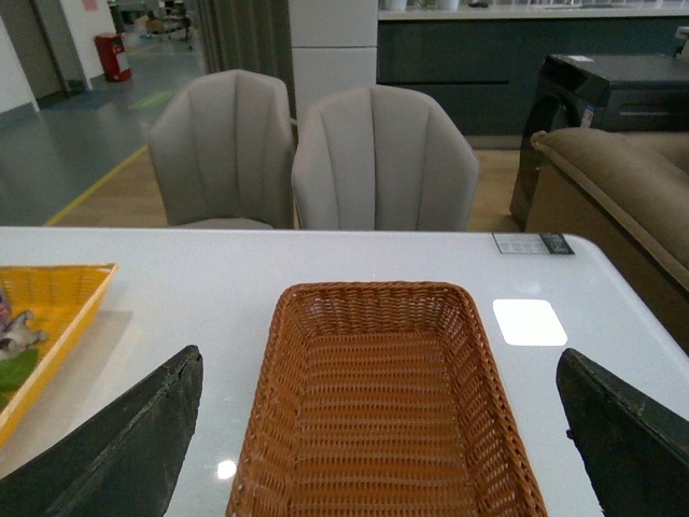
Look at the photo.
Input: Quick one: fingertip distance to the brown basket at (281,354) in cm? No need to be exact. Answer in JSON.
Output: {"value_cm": 39}
